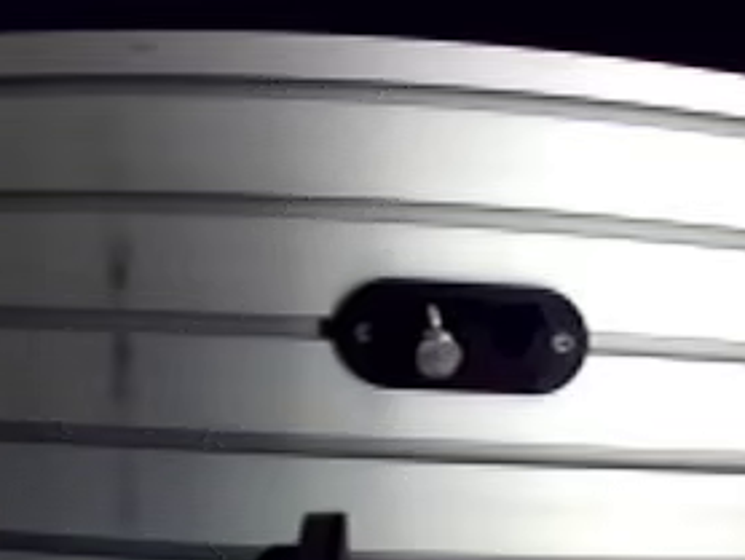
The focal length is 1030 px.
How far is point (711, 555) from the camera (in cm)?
45.5
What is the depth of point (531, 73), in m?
0.415
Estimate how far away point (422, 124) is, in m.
0.415
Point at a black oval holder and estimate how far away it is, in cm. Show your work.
Position in the image: (462, 336)
Edge pixels: (452, 389), (456, 282)
Size in the image = sqrt((456 - 452)^2 + (389 - 282)^2) = 107 px
Real size: about 4.4 cm
Distance from the camera = focal length * real size / size in the image = 1030 * 4.4 / 107 = 42.4 cm
